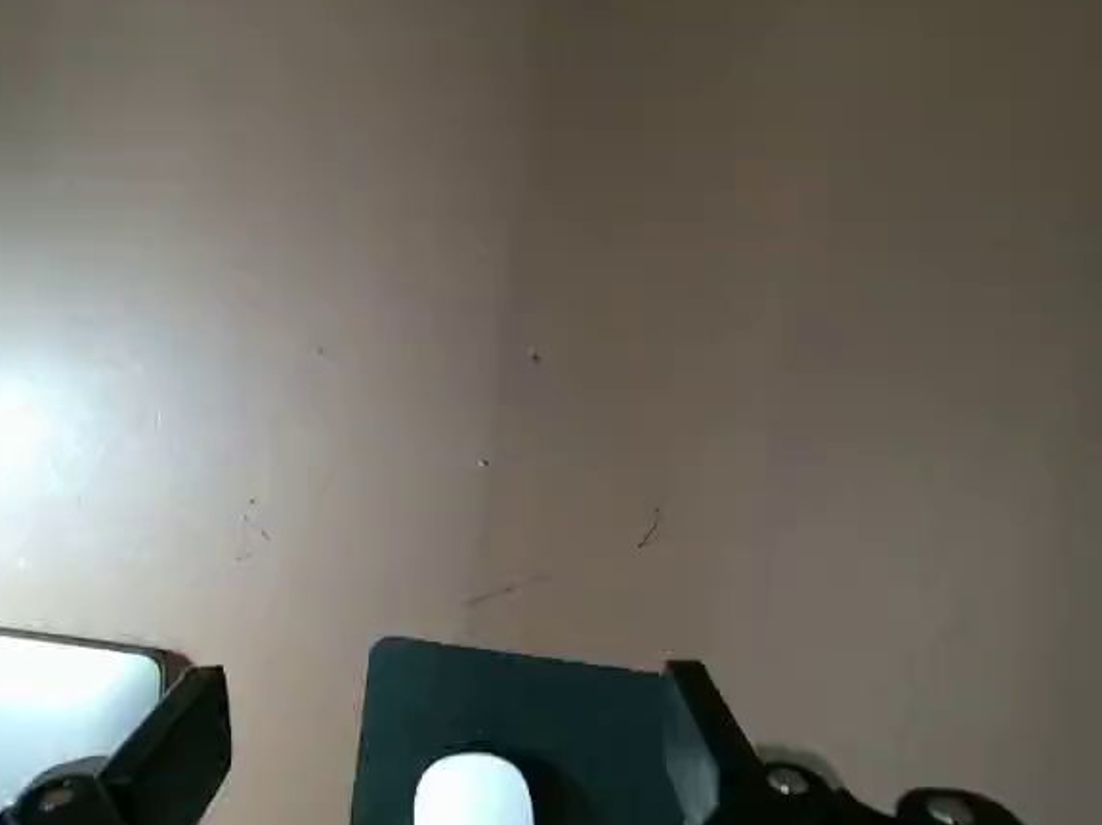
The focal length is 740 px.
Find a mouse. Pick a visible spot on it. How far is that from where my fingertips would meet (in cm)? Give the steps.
Where the fingertips would meet: at (452, 667), depth ≈ 15.6 cm
Mouse: at (478, 795), depth ≈ 33.9 cm
Forward = object depth − fingertip depth = 33.9 − 15.6 = 18.3 cm
Right of the fingertips ≈ 0.2 cm
Down from the fingertips ≈ 12.4 cm
Distance = √(forward² + right² + down²) = √(18.3² + 0.2² + 12.4²) = 22.1 cm
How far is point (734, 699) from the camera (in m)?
0.355
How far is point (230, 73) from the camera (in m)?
0.351
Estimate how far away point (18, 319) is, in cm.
36.2
